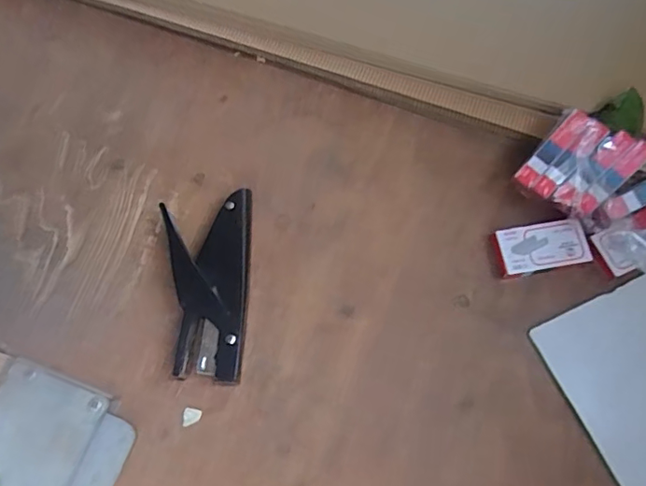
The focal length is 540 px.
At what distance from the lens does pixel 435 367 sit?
41.8cm

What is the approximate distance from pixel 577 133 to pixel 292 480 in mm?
341

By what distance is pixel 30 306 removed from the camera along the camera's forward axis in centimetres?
43.2

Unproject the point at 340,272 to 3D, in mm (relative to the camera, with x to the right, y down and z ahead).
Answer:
(14, 24, 445)

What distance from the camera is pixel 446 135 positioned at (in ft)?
1.58

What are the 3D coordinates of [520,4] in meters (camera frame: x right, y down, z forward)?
(0.229, -0.276, 0.629)

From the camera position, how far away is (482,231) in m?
0.46

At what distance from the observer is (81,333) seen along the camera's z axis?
1.401 ft

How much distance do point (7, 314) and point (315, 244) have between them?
9.83 inches

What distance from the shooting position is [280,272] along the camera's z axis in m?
0.44

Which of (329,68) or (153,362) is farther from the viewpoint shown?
(329,68)

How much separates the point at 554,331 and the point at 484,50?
1.502 ft

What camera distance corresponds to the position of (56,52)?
1.667 feet

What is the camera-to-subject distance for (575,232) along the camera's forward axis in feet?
1.44

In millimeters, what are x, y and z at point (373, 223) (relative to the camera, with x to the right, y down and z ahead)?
(43, -16, 459)

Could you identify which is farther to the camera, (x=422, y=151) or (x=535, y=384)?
(x=422, y=151)

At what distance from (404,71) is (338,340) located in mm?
240

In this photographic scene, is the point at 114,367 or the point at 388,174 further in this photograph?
the point at 388,174

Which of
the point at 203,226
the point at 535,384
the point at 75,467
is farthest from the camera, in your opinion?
the point at 203,226

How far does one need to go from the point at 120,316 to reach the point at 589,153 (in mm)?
390

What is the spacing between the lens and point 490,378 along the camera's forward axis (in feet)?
1.36

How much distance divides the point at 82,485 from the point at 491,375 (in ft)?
1.00

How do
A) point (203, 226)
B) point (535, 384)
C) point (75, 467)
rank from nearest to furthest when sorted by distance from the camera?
1. point (75, 467)
2. point (535, 384)
3. point (203, 226)
